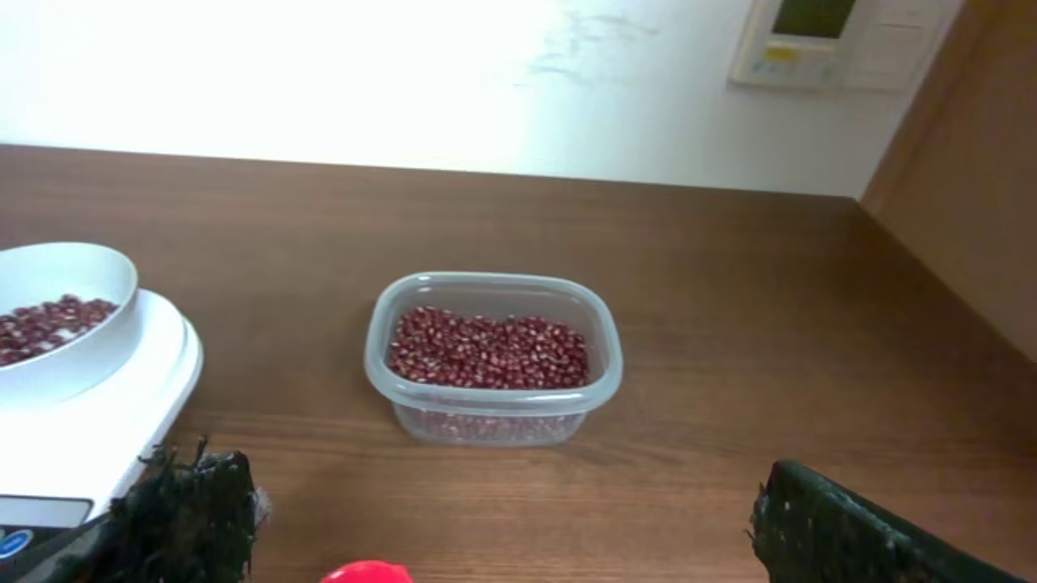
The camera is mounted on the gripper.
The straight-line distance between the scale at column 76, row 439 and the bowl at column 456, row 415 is 22.2 centimetres.
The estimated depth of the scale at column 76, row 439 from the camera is 30.6 centimetres.
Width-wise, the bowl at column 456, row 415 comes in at 15.7 centimetres.
